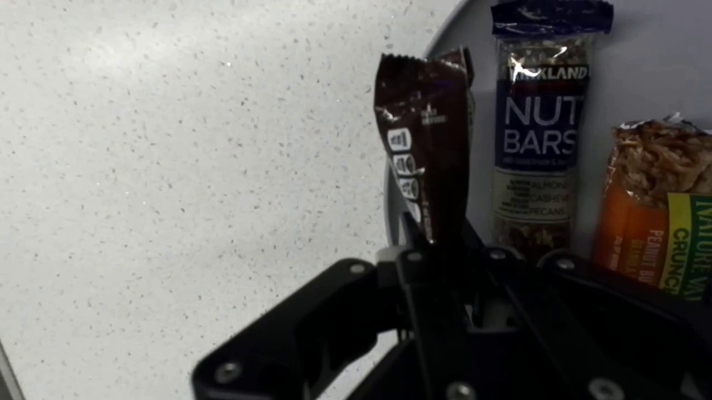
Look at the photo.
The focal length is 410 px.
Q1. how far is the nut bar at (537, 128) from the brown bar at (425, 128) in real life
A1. Approximately 74 mm.

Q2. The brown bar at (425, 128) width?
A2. It measures about 27 mm.

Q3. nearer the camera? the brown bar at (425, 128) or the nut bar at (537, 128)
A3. Pretty sure it's the brown bar.

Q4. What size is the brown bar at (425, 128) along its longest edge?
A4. It measures roughly 54 mm.

